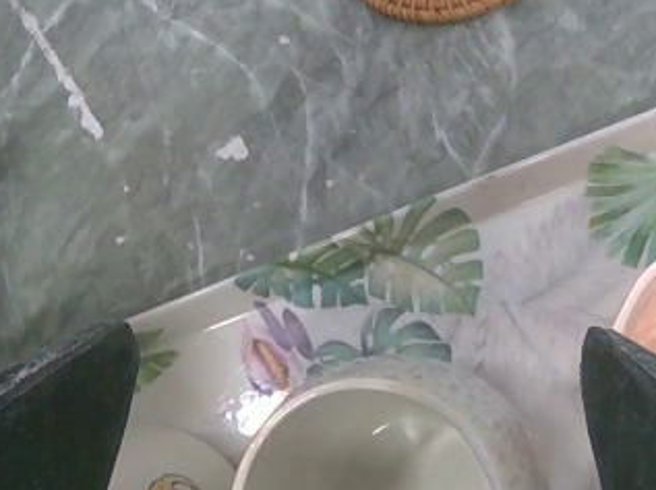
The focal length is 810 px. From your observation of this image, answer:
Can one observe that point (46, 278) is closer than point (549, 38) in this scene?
No

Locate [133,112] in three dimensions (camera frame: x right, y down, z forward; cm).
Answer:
(-8.7, -5.9, 37.1)

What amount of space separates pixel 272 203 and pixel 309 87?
2.08 inches

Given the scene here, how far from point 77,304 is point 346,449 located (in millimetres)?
141

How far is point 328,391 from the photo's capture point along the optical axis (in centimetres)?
22.6

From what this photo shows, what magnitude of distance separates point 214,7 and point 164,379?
167 mm

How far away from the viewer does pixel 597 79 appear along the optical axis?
0.318m

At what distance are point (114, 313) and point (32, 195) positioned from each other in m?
0.071

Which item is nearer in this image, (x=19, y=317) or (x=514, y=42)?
(x=514, y=42)

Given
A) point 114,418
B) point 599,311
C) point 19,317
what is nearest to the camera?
point 114,418

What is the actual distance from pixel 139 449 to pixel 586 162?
19.2cm

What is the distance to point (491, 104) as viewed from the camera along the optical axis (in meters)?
0.328

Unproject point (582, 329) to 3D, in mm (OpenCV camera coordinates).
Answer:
(94, 31, 293)

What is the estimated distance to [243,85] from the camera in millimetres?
360

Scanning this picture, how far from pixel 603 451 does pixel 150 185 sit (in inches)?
10.61

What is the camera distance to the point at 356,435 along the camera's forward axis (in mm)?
299

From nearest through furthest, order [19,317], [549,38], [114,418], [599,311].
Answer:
[114,418] < [599,311] < [549,38] < [19,317]

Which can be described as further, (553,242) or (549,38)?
(549,38)

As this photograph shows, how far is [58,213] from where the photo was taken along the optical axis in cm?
37.1

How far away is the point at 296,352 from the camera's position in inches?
12.70

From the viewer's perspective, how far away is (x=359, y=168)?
0.337 m

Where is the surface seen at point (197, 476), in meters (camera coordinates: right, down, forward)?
(-0.045, 0.081, 0.287)

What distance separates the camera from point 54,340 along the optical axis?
35.8 cm
